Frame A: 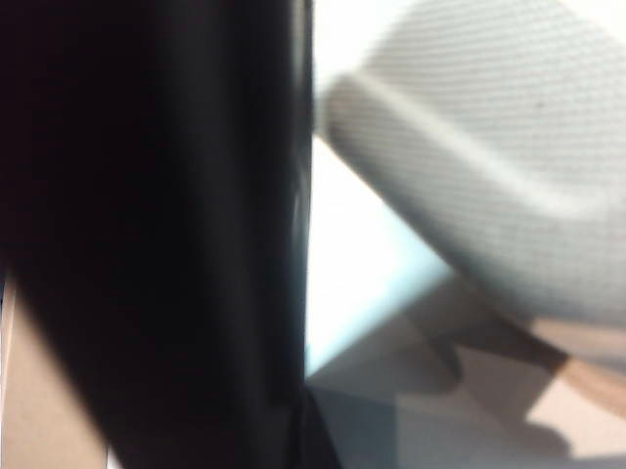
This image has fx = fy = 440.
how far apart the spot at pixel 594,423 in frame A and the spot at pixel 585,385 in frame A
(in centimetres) Around 0.8cm
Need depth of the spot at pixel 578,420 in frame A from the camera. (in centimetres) Around 9.5cm
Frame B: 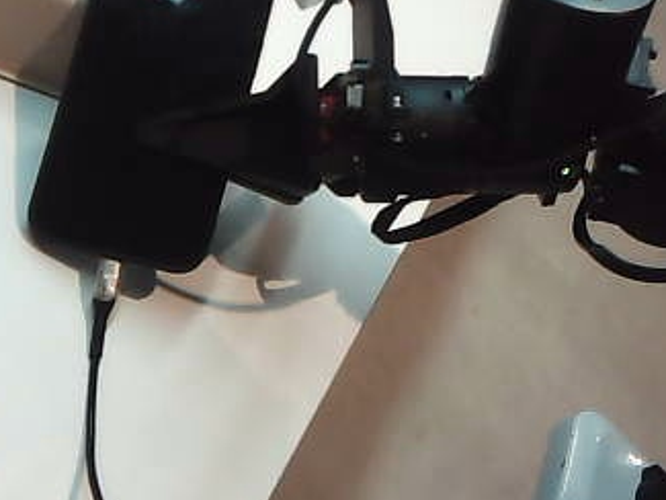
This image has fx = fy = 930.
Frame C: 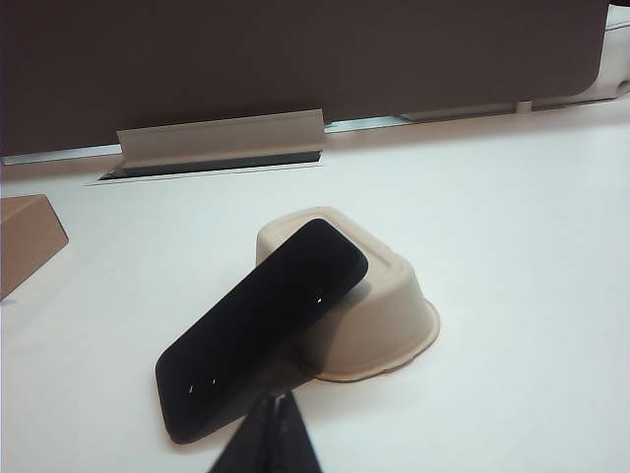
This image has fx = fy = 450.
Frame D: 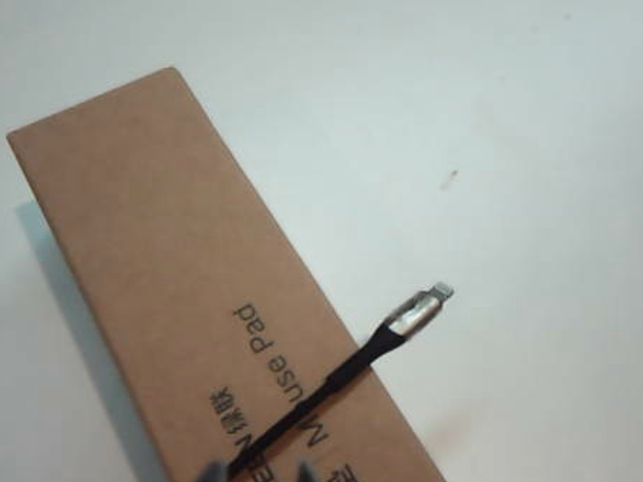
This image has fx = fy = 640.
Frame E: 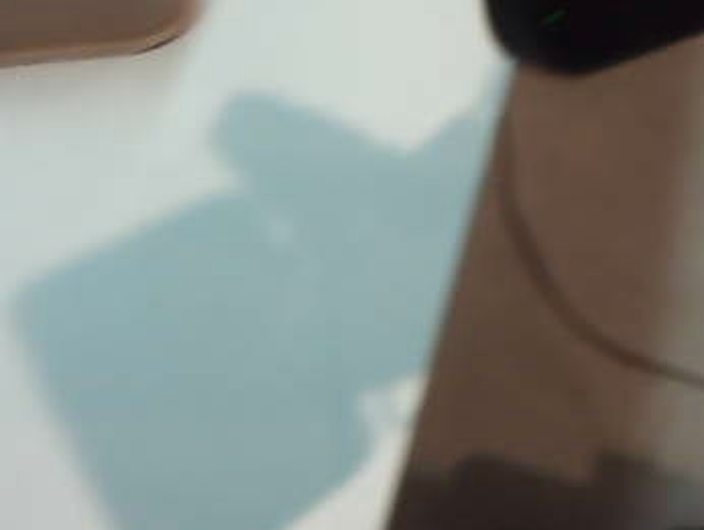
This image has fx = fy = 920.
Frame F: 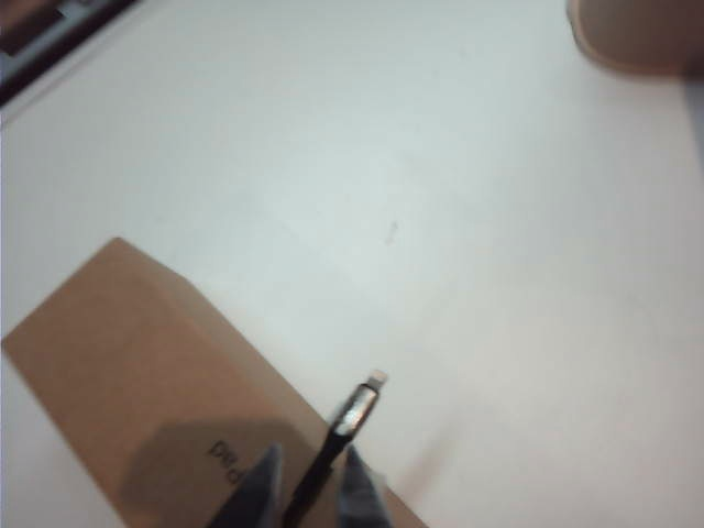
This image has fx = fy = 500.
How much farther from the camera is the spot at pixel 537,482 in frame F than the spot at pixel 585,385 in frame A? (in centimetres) 12.9cm
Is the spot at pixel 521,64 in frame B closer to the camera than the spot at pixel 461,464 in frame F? No
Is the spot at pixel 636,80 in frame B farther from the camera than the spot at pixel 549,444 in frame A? Yes
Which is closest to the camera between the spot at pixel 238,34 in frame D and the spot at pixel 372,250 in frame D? The spot at pixel 372,250 in frame D
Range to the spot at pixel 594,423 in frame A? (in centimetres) Around 9.2cm
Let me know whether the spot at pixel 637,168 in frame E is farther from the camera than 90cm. Yes
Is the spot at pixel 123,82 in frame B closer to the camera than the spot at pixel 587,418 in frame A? No
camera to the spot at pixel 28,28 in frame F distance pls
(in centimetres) Around 37.3cm
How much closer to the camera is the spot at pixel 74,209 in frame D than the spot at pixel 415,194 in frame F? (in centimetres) 6.7cm
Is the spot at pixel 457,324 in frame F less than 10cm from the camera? No
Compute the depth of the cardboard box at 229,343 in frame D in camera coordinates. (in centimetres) Around 19.6cm
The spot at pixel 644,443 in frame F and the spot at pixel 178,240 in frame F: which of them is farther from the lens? The spot at pixel 178,240 in frame F
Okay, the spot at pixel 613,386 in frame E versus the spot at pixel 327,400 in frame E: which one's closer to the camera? The spot at pixel 327,400 in frame E
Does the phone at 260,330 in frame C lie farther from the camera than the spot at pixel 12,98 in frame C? No
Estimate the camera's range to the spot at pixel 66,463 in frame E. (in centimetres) Around 33.6cm
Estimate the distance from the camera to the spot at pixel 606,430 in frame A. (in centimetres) Around 9.0cm
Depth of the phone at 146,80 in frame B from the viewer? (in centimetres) Around 43.5cm
